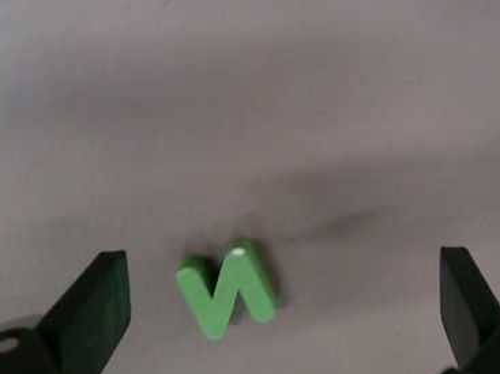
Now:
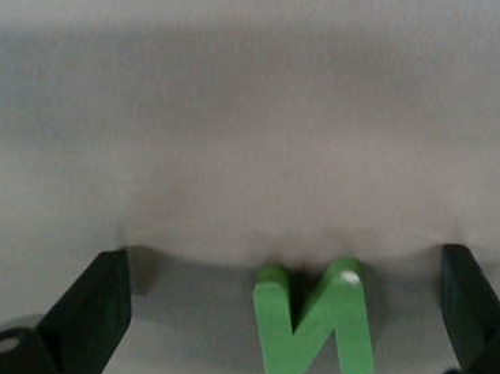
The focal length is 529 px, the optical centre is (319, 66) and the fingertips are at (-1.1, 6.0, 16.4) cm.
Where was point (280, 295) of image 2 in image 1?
[196, 274]
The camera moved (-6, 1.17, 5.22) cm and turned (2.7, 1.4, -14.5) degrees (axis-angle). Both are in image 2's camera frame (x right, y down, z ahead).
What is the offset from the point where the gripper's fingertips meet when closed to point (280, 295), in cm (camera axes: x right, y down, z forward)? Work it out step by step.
In image 1: (196, 274)
Lens distortion: small
Corrected for the turn = (196, 274) rotated by (-2.7, -1.4, 14.5) degrees = (127, 264)
Parallax in x = 127 - 280 = -153 px
Pixels from centre = 127 - 319 = -192 px
Depth = (focal length × move right - pixels from centre × move ahead) / parallax = (529 × (-6) - (-192) × 5.22) / (-153) = (-3174 - (-1002.24)) / (-153) = -2171.76 / (-153) = 14.2 cm
Right of the camera = (x - centre x) × depth / focal length = (280 - 319) × 14.2 / 529 = -1.0 cm
Down from the camera = (y - centre y) × depth / focal length = (295 - 66) × 14.2 / 529 = 6.1 cm
Offset = (right, down, depth) - fingertips = (-1.0, 6.1, 14.2) - (-1.1, 6.0, 16.4) = (0.1, 0.1, -2.2) cm
Is that point where the fingertips would close? yes
